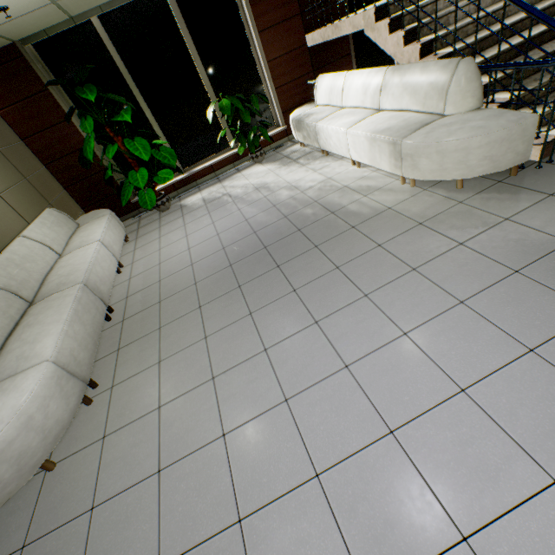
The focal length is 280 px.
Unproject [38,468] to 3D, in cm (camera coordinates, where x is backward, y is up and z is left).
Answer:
(-211, -145, 182)

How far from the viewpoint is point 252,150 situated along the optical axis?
19.7 feet

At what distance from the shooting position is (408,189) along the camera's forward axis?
3.47 m

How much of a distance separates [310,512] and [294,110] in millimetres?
7282

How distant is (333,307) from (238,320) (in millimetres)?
955

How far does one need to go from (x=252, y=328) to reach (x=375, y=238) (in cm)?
162

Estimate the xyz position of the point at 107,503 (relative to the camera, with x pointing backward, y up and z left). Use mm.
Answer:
(-1888, -1537, 1153)

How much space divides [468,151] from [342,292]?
1930 mm

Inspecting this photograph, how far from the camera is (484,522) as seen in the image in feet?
4.13

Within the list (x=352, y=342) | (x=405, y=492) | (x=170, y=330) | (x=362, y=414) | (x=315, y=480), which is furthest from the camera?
(x=170, y=330)

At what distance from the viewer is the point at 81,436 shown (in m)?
2.38

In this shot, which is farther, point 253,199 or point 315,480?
point 253,199

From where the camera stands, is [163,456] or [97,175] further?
[97,175]

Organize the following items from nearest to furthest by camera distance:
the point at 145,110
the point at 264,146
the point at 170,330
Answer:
the point at 170,330, the point at 145,110, the point at 264,146

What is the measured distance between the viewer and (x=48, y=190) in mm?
5277

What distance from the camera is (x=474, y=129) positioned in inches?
107

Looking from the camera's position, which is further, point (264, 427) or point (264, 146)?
point (264, 146)

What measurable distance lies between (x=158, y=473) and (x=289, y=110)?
7.10m

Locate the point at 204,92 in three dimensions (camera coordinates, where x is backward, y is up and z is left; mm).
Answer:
(-5953, 3972, 1572)

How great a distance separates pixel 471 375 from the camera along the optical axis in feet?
5.61

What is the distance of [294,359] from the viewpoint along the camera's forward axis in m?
2.22

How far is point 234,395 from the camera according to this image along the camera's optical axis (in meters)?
2.17

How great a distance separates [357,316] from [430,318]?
0.53 m
